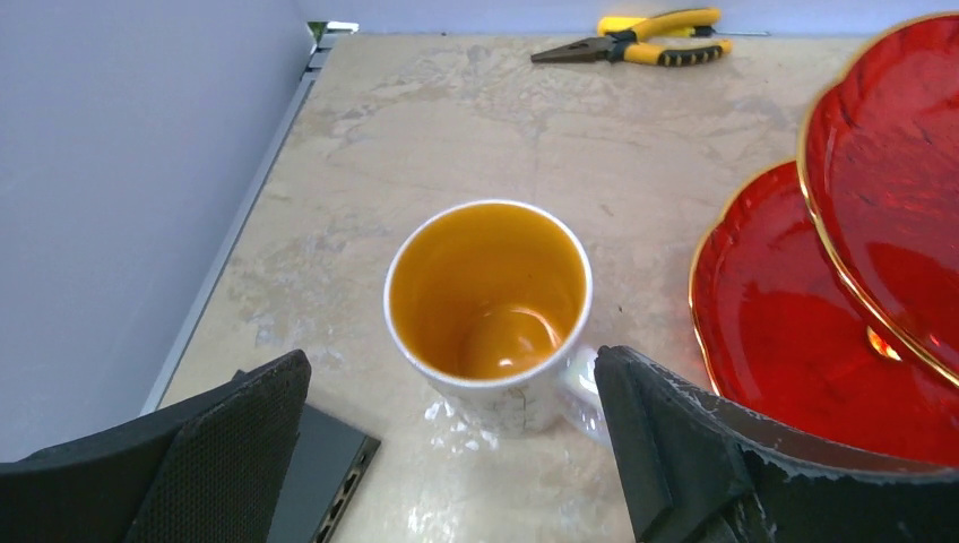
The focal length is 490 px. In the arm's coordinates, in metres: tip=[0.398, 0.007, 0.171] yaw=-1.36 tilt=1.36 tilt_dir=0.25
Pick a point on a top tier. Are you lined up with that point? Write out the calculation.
Top tier: at (877, 158)
Where the gripper would land if it went straight down: (482, 397)
Offset right in the image ≈ 0.169 m
Offset up in the image ≈ 0.092 m
Image right, in the arm's axes = (cos(yaw), sin(yaw)) = (cos(-1.36), sin(-1.36)) = (0.209, -0.978)
Image up, in the arm's axes = (-sin(yaw), cos(yaw)) = (0.978, 0.209)
Move = offset right × image right + offset up × image up = 0.169 × (0.209, -0.978) + 0.092 × (0.978, 0.209) = (0.125, -0.146) m
Target = tip + move = (0.398, 0.007) + (0.125, -0.146) = (0.523, -0.139) m
Distance to move = √(0.125² + (-0.146)²) = 0.192 m
Lined up (within 0.02 m)? 0.192 ≥ 0.02, so no
